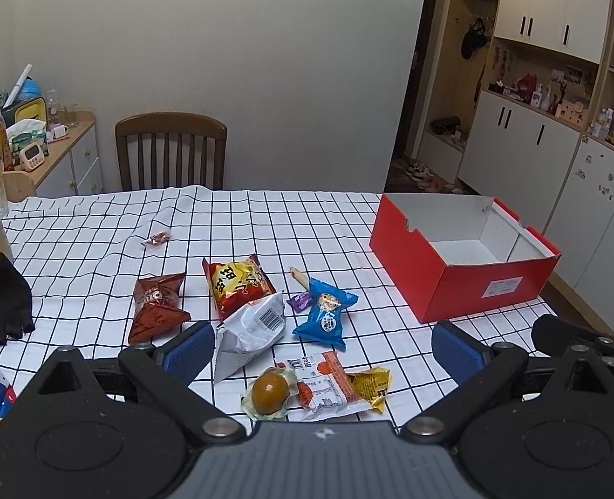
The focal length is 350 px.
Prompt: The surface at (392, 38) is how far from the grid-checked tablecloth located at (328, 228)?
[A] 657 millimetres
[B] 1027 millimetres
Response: [B]

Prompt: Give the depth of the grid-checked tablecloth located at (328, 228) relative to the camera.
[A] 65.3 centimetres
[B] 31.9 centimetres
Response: [A]

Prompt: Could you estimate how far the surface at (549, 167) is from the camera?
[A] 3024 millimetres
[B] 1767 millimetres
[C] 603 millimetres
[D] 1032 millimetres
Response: [B]

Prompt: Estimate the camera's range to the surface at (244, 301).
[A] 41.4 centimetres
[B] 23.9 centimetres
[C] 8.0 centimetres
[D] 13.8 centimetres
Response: [A]

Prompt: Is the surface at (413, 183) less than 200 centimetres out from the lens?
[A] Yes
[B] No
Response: [B]

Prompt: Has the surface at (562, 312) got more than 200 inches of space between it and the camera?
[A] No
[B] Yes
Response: [A]

